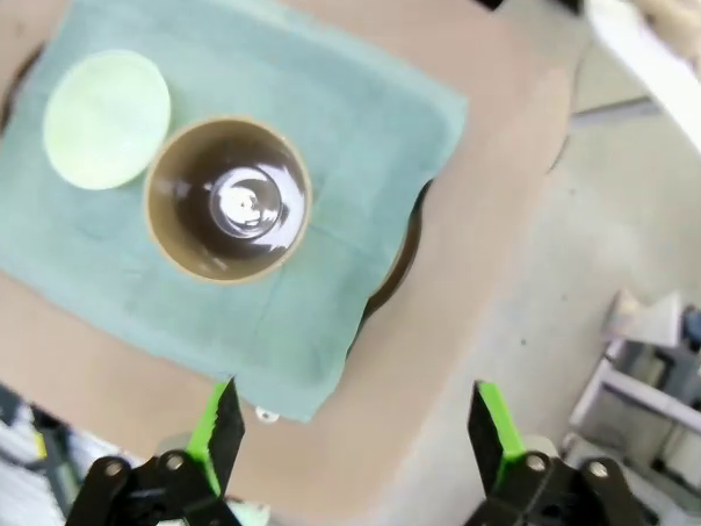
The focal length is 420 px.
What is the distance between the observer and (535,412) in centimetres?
157.1

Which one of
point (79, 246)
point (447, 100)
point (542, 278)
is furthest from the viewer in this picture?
point (542, 278)

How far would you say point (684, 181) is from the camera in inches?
62.48

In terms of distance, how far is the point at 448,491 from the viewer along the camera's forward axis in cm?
151.3

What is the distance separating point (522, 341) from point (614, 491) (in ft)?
5.16

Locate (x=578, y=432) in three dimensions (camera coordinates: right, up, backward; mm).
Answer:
(1030, -759, -1599)

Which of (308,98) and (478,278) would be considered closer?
(308,98)

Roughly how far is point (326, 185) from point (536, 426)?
5.417ft

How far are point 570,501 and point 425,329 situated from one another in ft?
1.09

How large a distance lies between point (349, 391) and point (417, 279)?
0.13 m

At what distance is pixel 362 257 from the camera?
378mm

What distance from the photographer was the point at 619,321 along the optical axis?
1.55 meters

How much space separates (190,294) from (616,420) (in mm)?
2043

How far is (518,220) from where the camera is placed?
16.39 inches

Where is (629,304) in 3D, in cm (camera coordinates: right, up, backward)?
(121.5, -17.6, -154.9)

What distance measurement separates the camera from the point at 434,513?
4.977ft

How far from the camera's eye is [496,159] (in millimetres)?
403

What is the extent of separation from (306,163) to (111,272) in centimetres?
20.2

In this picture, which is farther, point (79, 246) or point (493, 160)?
point (493, 160)

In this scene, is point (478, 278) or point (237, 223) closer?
point (237, 223)

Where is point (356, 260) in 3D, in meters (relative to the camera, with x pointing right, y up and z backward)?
(0.006, 0.002, -0.378)

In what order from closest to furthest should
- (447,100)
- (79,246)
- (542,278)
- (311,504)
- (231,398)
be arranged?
(231,398)
(79,246)
(447,100)
(311,504)
(542,278)

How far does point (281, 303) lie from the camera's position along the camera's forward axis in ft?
1.23
